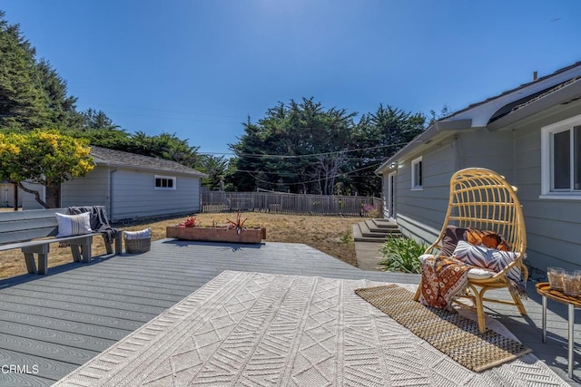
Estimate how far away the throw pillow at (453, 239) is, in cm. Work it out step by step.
Edge pixels: (457, 226), (449, 256)
Physical size ≈ 36.0 cm
Apparent size = √((457 - 449)² + (256 - 226)²) = 31 px
Focal length ≈ 260 px
Depth = focal length · physical size / apparent size = 260 · 36.0 / 31 = 301.9 cm
